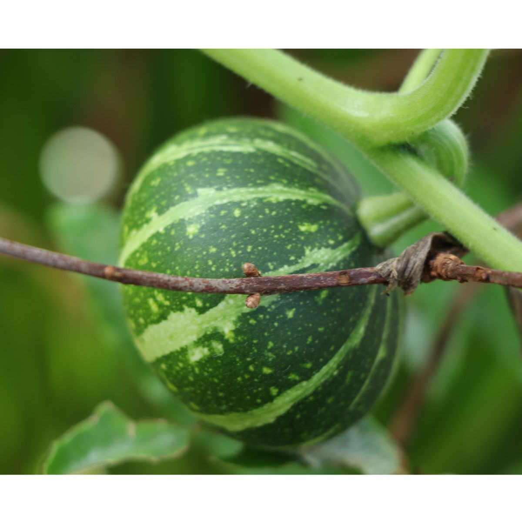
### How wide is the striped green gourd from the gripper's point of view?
It measures about 8.0 centimeters.

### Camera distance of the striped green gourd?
Approximately 22.9 centimeters.

